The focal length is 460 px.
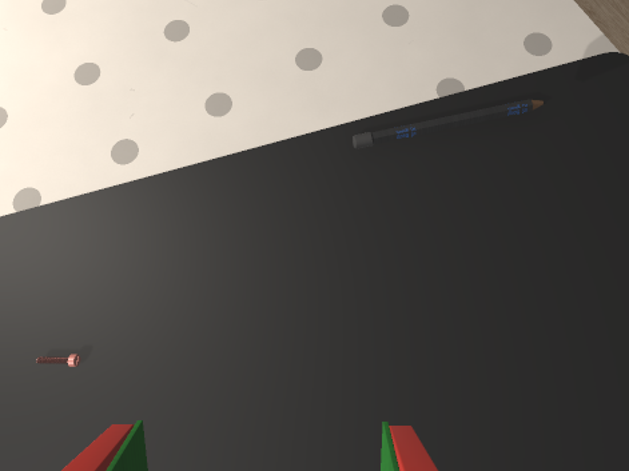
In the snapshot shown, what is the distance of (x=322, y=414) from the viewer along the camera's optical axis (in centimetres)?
20.4

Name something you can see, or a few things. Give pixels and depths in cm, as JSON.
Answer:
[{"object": "bolt", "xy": [71, 360], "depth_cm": 21.1}]

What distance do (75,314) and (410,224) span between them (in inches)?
6.70

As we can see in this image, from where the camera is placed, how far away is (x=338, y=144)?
24.2cm

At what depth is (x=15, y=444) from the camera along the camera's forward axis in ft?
0.678

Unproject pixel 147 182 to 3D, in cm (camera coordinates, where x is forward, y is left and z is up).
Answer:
(24.2, 8.8, 2.8)

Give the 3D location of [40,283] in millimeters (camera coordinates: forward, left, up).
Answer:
(229, 136, -24)

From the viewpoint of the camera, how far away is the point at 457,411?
0.201 meters

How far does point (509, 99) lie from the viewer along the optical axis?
245 mm

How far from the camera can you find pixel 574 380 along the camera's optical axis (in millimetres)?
202

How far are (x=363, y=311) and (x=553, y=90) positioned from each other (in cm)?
15.6

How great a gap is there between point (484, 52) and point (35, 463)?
30.3cm

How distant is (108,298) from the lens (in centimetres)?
22.5

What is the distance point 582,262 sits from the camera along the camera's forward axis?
0.217 meters
